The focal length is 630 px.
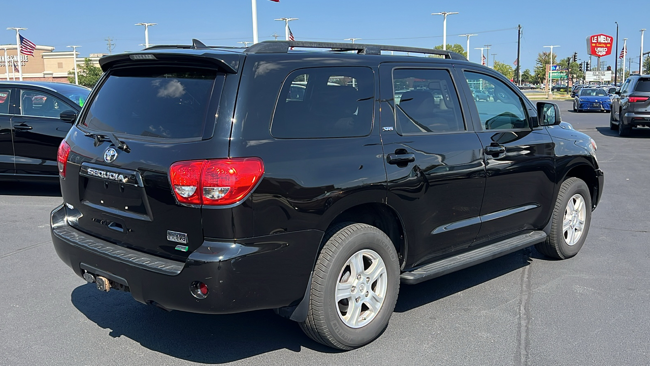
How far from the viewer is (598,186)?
20.3ft

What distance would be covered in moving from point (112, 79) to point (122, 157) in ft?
2.73

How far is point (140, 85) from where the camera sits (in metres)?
3.93

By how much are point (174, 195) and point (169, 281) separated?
0.46 metres

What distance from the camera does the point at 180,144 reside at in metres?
3.43

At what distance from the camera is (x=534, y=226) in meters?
5.41

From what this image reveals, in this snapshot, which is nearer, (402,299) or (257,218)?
(257,218)

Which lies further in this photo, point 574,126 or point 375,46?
point 574,126

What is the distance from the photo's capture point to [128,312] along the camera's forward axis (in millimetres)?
4594

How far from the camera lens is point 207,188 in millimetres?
3273

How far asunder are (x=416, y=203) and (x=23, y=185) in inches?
315

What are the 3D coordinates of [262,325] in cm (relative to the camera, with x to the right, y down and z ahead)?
(-43, 99, 435)

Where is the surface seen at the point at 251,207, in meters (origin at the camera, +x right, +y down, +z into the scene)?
(-0.39, 0.13, 3.31)

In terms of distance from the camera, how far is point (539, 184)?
17.3 ft

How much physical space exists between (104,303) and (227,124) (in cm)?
217

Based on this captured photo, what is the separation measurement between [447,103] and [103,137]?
2.42 m

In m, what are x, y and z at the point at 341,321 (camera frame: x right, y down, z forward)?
(0.10, 0.84, 3.79)

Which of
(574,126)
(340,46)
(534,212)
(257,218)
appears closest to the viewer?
(257,218)

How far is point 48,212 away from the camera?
8.08m

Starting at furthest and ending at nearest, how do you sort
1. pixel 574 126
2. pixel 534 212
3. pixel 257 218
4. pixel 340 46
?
pixel 574 126
pixel 534 212
pixel 340 46
pixel 257 218

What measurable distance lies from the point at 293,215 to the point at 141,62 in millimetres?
1443

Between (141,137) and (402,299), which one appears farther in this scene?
(402,299)

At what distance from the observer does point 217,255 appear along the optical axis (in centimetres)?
327
